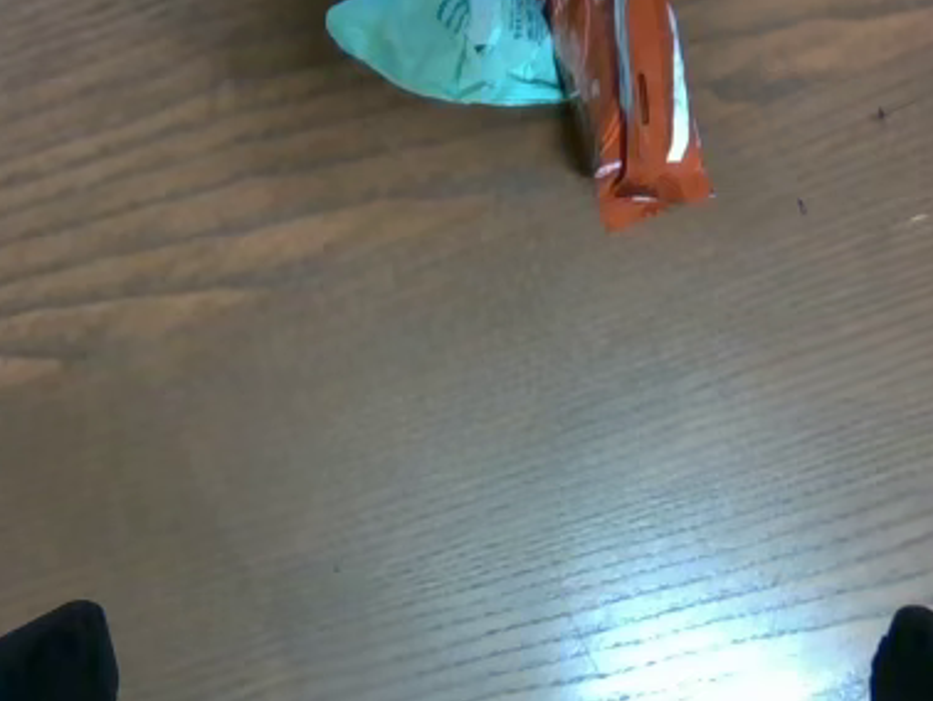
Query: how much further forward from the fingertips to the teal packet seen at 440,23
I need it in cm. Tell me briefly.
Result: Around 17.3 cm forward.
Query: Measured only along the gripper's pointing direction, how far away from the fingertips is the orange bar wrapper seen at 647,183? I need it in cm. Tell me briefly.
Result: Around 16.7 cm forward.
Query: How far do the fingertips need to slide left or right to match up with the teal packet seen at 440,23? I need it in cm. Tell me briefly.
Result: I'd say 1.2 cm to the left.
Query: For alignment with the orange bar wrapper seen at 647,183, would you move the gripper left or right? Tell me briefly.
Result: Right, as far as I can tell.
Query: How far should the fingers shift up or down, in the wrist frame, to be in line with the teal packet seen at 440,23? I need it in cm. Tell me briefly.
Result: Should be 6.0 cm up.
